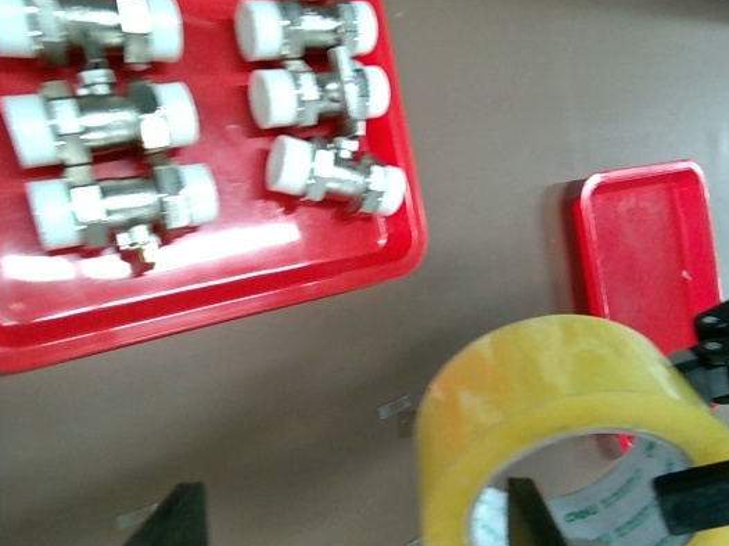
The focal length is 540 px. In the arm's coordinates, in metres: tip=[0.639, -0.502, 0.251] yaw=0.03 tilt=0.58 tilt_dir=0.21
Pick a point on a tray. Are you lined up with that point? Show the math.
Tray: pixel (25, 308)
Going straight down, the gripper lands at: (181, 384)
Error right in the image ≈ -0.092 m
Error up in the image ≈ 0.057 m
Image right, in the arm's axes = (cos(yaw), sin(yaw)) = (cos(0.03), sin(0.03)) = (1.000, 0.030)
Image up, in the arm's axes = (-sin(yaw), cos(yaw)) = (-0.030, 1.000)
Move = error right × image right + error up × image up = -0.092 × (1.000, 0.030) + 0.057 × (-0.030, 1.000) = (-0.094, 0.054) m
New position = tip + move = (0.639, -0.502) + (-0.094, 0.054) = (0.545, -0.448) m
Length of the move = √((-0.094)² + 0.054²) = 0.108 m
Lined up (within 0.02 m)? 0.108 ≥ 0.02, so no
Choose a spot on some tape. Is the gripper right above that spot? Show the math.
Tape: pixel (549, 380)
Going straight down, the gripper lands at: (181, 384)
Error right in the image ≈ 0.104 m
Error up in the image ≈ 0.023 m
Image right, in the arm's axes = (cos(yaw), sin(yaw)) = (cos(0.03), sin(0.03)) = (1.000, 0.030)
Image up, in the arm's axes = (-sin(yaw), cos(yaw)) = (-0.030, 1.000)
Move = error right × image right + error up × image up = 0.104 × (1.000, 0.030) + 0.023 × (-0.030, 1.000) = (0.103, 0.026) m
New position = tip + move = (0.639, -0.502) + (0.103, 0.026) = (0.742, -0.476) m
Length of the move = √(0.103² + 0.026²) = 0.106 m
Lined up (within 0.02 m)? 0.106 ≥ 0.02, so no
